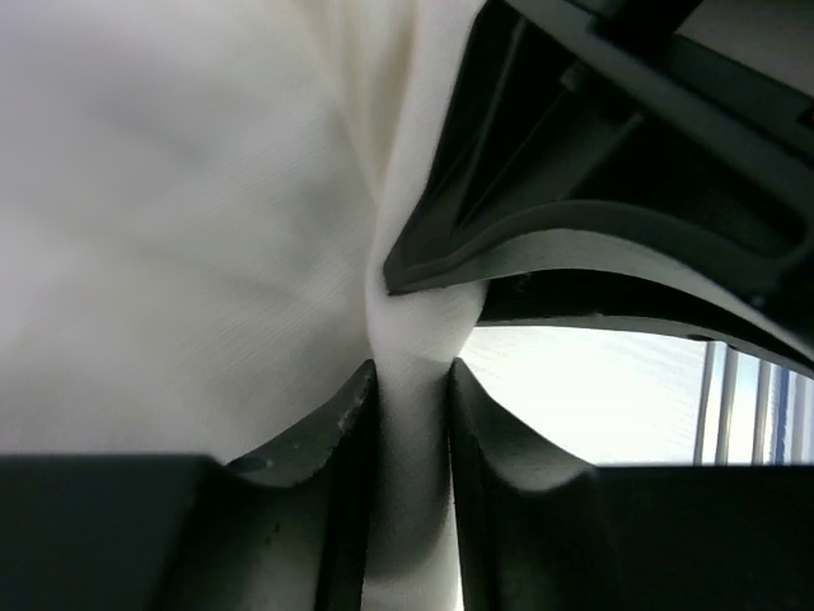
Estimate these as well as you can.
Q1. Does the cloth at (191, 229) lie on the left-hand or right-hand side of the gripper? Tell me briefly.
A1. Should be left.

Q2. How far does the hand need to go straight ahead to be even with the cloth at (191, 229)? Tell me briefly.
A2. 2.1cm more.

